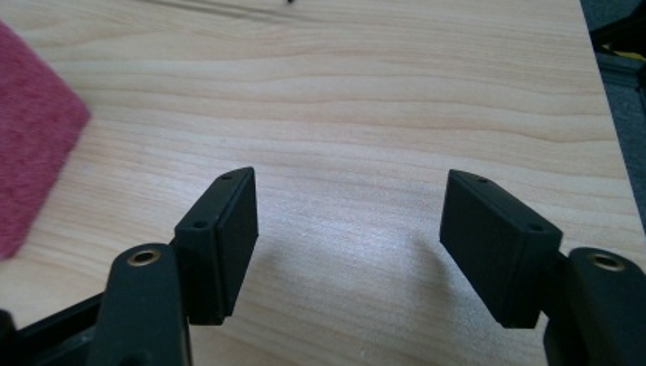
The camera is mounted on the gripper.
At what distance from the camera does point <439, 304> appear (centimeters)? 10.1cm
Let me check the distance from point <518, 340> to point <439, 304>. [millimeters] 23mm
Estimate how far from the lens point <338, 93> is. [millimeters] 148mm
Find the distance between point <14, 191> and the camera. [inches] 4.4in
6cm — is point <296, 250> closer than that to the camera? No
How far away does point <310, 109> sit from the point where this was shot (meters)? 0.144m
